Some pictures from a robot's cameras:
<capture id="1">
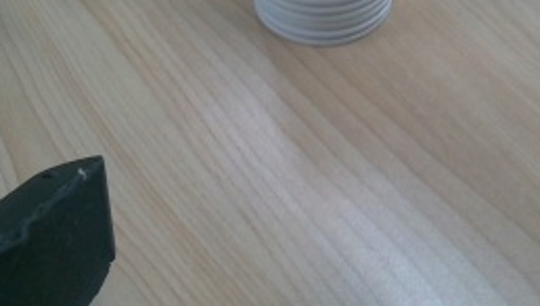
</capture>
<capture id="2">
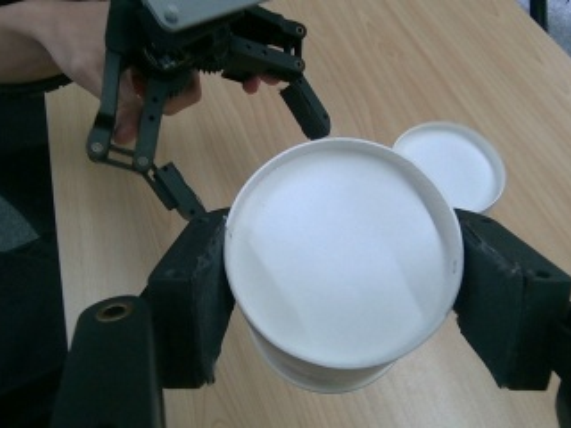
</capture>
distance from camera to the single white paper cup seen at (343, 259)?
roughly 84mm
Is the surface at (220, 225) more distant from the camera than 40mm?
yes
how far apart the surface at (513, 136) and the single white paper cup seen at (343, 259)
roughly 401mm
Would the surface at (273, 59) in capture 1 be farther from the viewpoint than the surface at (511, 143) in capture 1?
yes
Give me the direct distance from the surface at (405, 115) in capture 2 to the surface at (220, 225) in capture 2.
roughly 377mm
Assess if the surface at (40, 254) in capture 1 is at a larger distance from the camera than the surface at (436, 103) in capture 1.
no
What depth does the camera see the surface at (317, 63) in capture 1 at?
roughly 215mm
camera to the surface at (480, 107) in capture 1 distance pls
roughly 193mm
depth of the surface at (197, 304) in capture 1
roughly 163mm
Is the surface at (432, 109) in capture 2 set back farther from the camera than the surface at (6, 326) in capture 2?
yes
